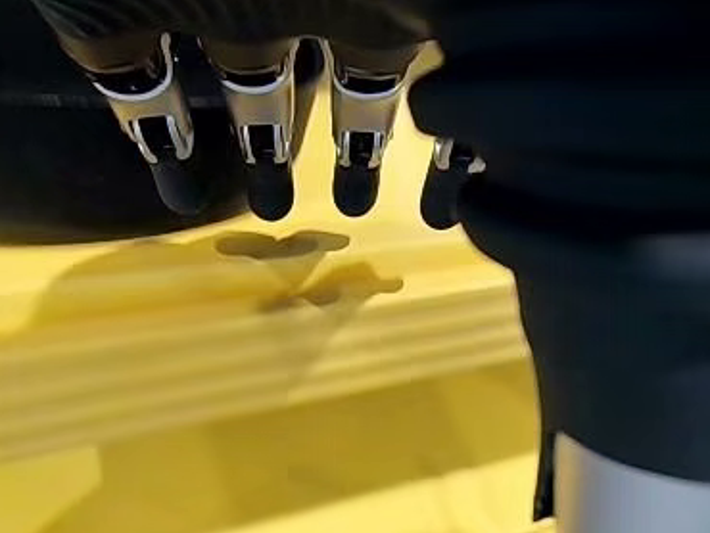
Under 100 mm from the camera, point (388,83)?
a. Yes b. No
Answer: b
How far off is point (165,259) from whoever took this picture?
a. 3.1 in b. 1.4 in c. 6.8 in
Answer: c
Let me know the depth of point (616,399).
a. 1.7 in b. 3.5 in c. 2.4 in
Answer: c
